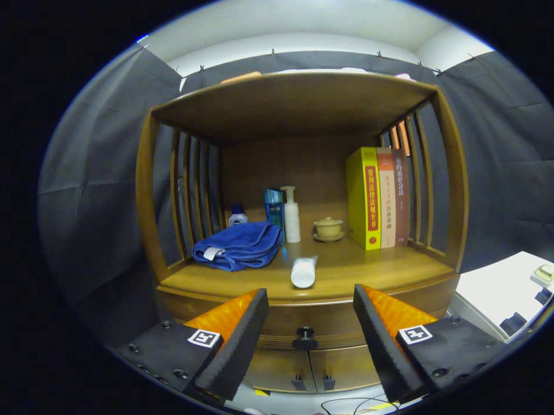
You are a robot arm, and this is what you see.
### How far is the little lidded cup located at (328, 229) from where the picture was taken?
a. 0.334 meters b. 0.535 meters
b.

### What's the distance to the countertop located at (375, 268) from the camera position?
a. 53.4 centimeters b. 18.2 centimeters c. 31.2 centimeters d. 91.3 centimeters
c.

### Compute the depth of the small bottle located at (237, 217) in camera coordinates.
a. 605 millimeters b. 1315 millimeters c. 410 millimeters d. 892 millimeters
a.

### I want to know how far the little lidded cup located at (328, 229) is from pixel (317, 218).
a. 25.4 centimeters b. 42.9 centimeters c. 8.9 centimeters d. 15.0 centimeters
c.

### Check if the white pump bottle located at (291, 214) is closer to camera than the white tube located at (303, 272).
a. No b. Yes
a.

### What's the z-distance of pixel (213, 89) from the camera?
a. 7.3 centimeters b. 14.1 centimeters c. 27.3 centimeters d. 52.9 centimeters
c.

